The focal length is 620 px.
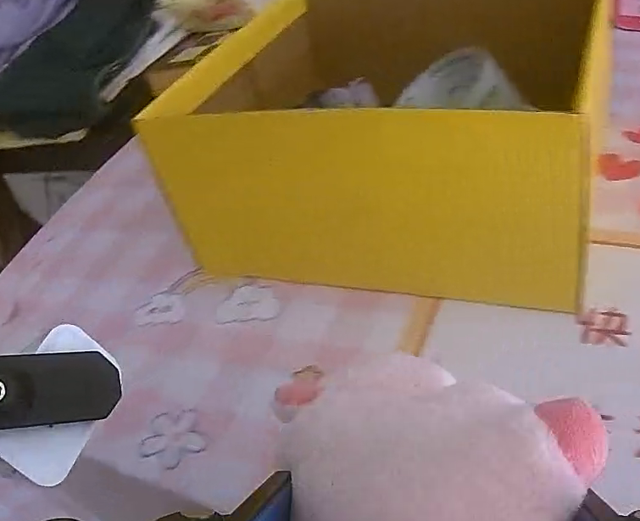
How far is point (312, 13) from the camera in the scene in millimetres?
486

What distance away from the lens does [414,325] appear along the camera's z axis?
1.097ft

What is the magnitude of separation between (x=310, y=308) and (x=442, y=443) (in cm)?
25.5

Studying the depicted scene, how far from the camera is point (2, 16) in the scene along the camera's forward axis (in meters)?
0.71

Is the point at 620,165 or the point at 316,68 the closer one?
the point at 620,165

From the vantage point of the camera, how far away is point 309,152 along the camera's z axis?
307 mm

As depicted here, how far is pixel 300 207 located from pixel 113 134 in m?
0.38

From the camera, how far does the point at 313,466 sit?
11.9 cm

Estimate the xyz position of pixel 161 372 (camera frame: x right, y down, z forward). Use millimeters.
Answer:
(-93, 63, 357)

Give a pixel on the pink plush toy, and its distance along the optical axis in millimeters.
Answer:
(433,499), 101 millimeters

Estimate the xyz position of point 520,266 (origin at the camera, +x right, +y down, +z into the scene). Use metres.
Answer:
(0.098, 0.002, 0.303)

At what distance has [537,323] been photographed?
0.31 metres

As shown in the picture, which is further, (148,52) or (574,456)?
(148,52)

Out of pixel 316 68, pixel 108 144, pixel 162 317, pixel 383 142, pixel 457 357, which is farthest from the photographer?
pixel 108 144

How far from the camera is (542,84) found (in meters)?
0.44

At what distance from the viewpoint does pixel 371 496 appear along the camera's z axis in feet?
0.35

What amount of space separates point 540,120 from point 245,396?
200 mm

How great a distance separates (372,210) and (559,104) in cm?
22.3
